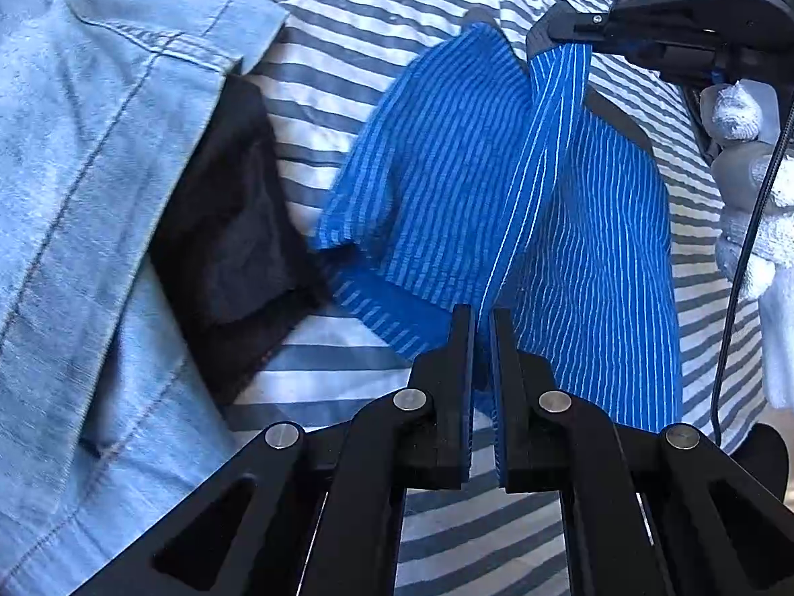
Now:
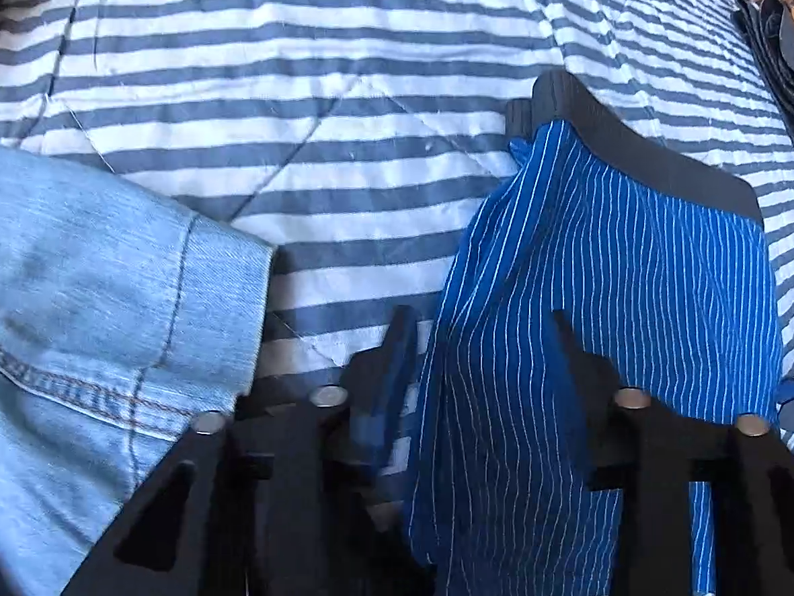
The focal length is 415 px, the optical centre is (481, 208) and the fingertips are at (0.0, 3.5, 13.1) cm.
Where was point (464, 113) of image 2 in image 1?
[420, 11]
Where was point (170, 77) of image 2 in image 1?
out of view
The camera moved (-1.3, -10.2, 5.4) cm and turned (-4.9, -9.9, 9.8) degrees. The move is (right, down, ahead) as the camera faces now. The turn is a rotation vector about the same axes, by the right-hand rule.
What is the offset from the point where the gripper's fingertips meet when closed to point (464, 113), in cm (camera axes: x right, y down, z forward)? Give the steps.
In image 1: (420, 11)
Lens distortion: too large to triangulate
Depth by eye ≈ 18.8 cm
Right of the camera = (x - centre x) × depth / focal length = (464 - 481) × 18.8 / 415 = -0.8 cm
Down from the camera = (y - centre y) × depth / focal length = (113 - 208) × 18.8 / 415 = -4.3 cm
From the fingertips = (right, down, depth) - fingertips = (-0.8, -4.3, 18.8) - (0.0, 3.5, 13.1) = (-0.8, -7.8, 5.7) cm
Between the fingers? no
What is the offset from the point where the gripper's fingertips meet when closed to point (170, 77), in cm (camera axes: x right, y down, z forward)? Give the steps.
In image 1: out of view, so can't triangulate
Depth by eye ≈ 13.0 cm
Right of the camera ≈ -12.9 cm
Down from the camera ≈ -5.4 cm
From the fingertips = (right, down, depth) - fingertips = (-12.9, -5.4, 13.0) - (0.0, 3.5, 13.1) = (-12.9, -8.9, -0.1) cm
Between the fingers? no
